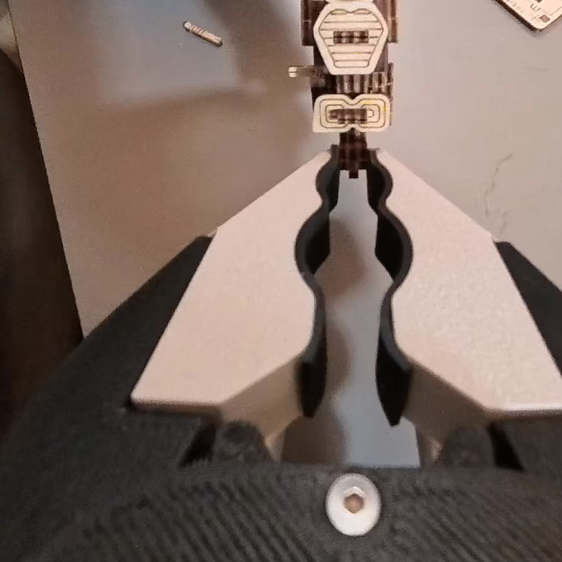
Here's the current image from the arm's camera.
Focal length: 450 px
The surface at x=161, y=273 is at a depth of 0.092 m.
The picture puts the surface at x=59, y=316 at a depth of 0.195 m.
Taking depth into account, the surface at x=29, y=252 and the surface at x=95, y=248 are 0.028 m apart.
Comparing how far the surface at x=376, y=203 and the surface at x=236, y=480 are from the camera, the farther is the surface at x=376, y=203.
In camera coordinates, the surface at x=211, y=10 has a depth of 0.205 m.
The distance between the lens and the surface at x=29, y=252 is 0.197 m.
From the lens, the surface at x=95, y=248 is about 0.189 m away.
